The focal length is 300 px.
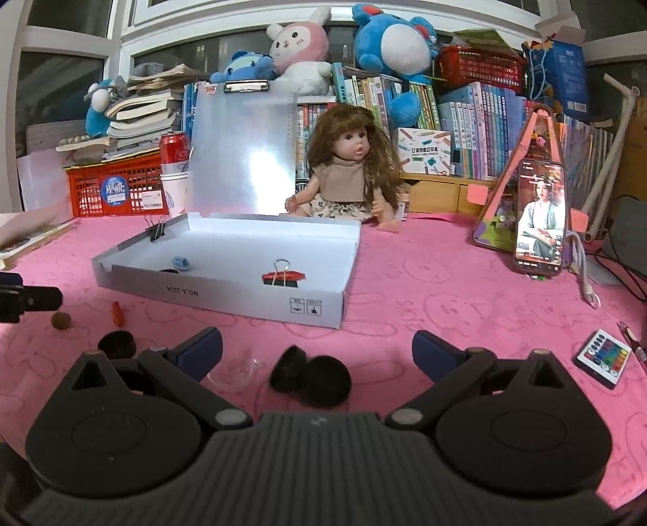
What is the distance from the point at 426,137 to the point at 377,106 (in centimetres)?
13.5

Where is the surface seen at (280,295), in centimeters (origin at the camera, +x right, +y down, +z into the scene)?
(-3.2, 3.2, 24.6)

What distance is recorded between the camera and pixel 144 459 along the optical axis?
1.51 inches

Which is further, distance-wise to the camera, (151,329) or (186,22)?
(186,22)

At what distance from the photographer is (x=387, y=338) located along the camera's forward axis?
242 millimetres

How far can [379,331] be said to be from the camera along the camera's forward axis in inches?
9.81

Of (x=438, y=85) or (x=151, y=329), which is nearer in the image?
(x=151, y=329)

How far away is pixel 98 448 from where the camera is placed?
0.037 meters

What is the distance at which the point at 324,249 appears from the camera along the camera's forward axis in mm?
415

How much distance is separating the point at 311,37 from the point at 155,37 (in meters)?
0.557

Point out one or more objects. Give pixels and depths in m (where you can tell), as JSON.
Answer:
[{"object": "clear small dish", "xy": [239, 372]}, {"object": "doll", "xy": [348, 177], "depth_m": 0.538}, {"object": "shallow white box", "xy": [226, 297], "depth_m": 0.258}, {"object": "remote", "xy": [604, 356]}, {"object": "phone", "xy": [540, 218], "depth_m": 0.342}, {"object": "black binder clip", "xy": [281, 279]}]

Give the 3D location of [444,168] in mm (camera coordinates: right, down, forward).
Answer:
(267, -192, 590)

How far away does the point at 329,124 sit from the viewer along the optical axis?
0.491m

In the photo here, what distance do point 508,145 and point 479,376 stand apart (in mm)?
719

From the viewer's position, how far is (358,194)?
1.774 feet

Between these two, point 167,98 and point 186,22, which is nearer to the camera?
point 167,98

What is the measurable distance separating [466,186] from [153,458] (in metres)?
0.670

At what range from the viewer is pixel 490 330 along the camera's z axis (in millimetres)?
242
